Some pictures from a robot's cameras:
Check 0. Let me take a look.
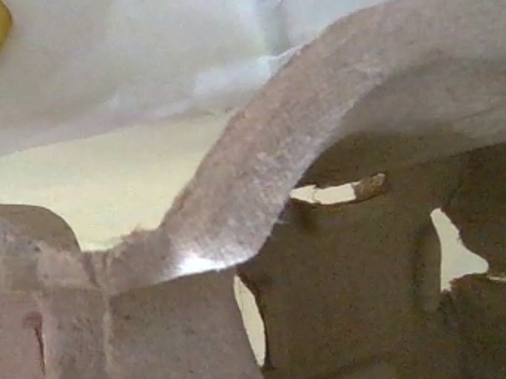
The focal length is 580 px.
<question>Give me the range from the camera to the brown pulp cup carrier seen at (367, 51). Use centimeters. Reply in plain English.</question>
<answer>It's about 6.2 centimeters away.</answer>
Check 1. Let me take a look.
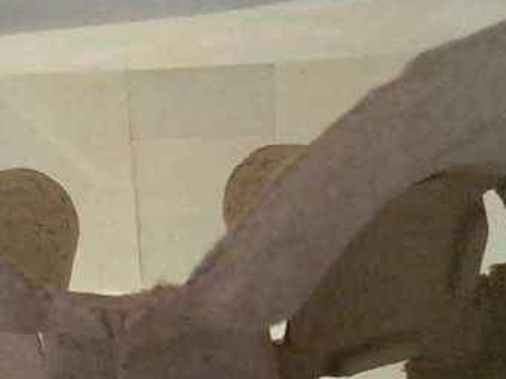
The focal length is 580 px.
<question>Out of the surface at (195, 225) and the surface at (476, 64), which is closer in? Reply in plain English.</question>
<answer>Closer: the surface at (476, 64)</answer>
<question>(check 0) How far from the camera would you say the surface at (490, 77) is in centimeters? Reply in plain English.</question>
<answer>The depth is 7.2 centimeters.</answer>
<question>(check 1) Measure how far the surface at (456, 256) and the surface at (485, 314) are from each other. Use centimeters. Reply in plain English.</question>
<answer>My estimate is 1.8 centimeters.</answer>
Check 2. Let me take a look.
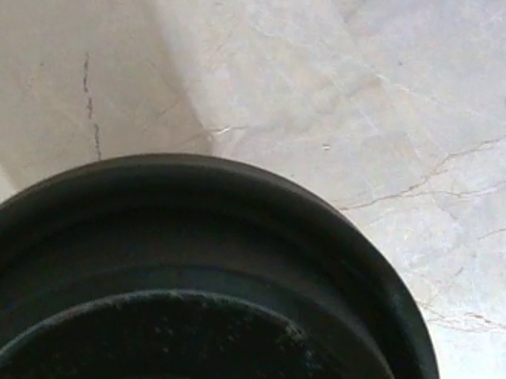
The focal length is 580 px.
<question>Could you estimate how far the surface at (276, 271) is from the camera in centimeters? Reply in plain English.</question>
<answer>It's 7.9 centimeters away.</answer>
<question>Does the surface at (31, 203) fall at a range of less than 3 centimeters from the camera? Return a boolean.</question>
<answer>false</answer>
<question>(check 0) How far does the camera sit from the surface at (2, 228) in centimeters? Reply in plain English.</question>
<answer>About 5.8 centimeters.</answer>
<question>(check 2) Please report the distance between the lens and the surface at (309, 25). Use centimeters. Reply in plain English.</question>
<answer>19.1 centimeters from the camera.</answer>
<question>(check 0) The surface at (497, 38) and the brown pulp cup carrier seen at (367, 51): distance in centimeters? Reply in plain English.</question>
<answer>The distance is about 1.5 centimeters.</answer>
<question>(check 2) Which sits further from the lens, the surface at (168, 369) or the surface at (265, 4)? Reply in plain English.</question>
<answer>the surface at (265, 4)</answer>
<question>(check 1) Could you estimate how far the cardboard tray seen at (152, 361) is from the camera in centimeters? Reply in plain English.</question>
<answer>6.1 centimeters from the camera.</answer>
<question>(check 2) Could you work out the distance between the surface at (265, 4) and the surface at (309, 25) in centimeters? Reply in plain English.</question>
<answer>1.6 centimeters</answer>
